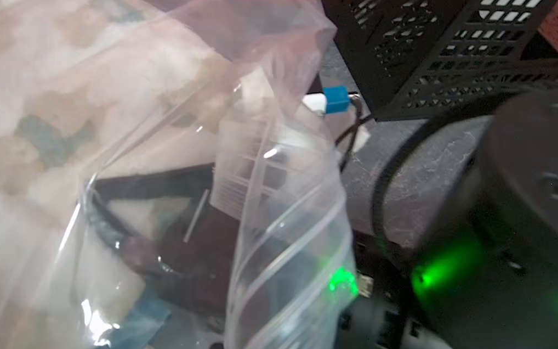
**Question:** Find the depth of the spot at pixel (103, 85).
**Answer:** 21.6 centimeters

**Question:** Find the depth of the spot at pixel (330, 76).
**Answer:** 52.3 centimeters

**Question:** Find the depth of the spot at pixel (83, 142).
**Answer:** 20.0 centimeters

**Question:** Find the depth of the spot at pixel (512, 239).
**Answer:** 10.0 centimeters

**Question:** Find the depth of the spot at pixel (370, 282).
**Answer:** 15.3 centimeters

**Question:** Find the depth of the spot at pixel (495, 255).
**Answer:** 10.6 centimeters

